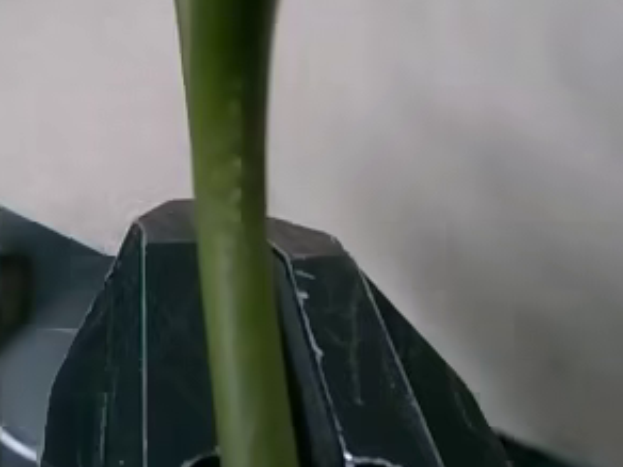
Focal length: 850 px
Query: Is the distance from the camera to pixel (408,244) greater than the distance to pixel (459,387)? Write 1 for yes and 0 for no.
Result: 1
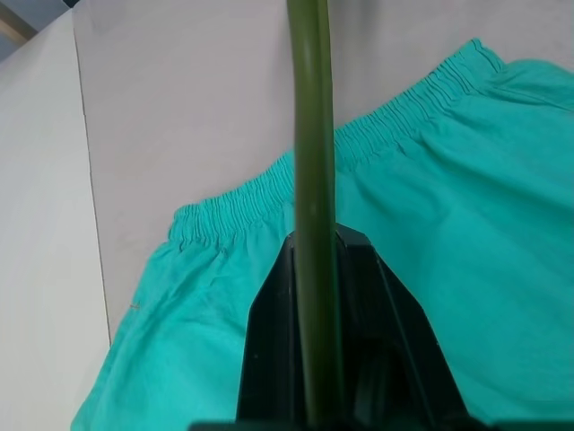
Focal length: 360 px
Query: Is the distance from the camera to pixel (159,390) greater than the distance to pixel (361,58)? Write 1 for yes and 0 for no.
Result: 0
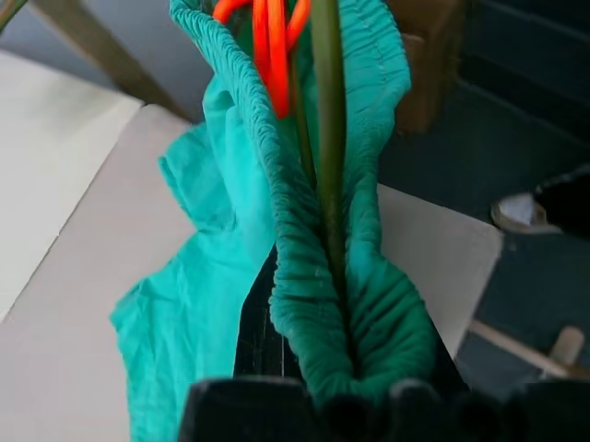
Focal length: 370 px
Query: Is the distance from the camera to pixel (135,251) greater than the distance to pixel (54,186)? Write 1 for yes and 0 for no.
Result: 0
